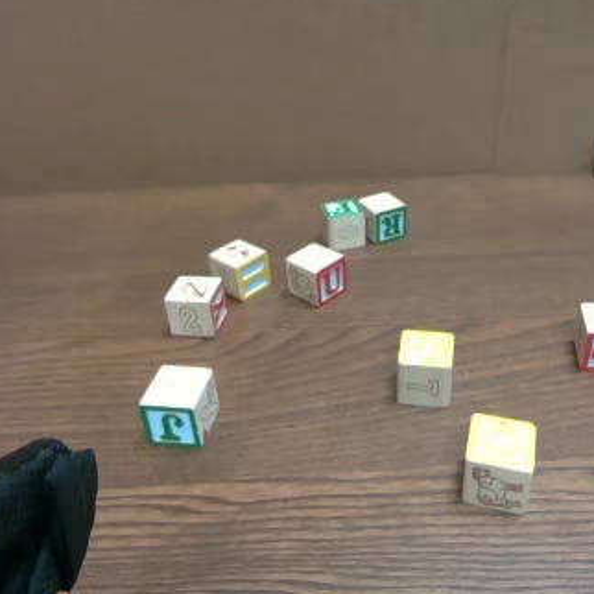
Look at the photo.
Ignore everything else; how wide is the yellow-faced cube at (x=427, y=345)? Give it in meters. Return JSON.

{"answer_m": 0.028}

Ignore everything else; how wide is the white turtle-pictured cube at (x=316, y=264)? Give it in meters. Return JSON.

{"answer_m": 0.041}

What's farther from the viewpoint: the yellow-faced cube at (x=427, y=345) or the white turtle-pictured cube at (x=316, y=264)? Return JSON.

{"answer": "white turtle-pictured cube"}

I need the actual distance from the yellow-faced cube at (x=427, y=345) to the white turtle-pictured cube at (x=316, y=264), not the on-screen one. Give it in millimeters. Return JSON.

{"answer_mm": 115}

